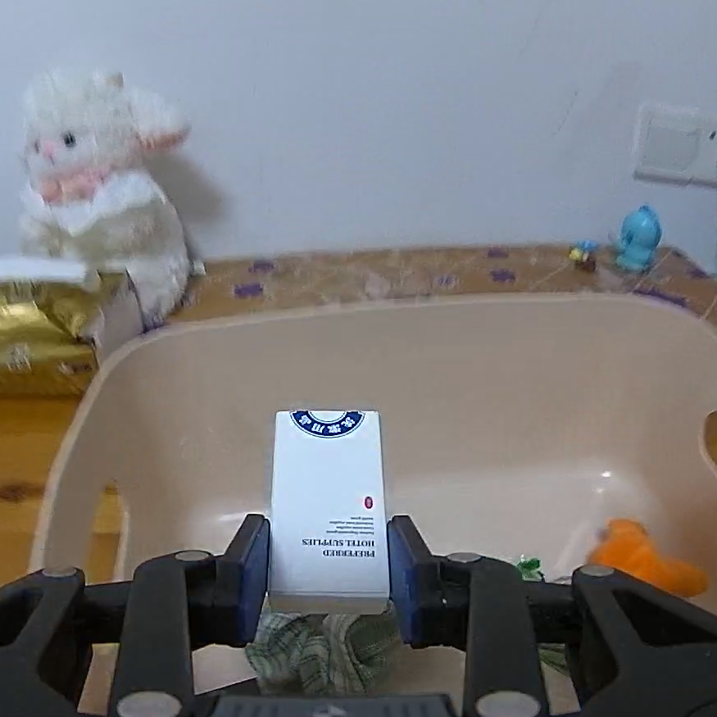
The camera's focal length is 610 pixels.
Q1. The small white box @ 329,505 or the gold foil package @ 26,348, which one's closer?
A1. the small white box

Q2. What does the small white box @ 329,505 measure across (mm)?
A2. roughly 29 mm

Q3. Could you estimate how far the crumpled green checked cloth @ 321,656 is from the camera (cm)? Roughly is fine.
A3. roughly 23 cm

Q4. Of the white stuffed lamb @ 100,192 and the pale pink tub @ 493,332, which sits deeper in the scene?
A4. the white stuffed lamb

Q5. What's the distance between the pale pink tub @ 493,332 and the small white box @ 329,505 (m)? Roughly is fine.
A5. roughly 0.18 m

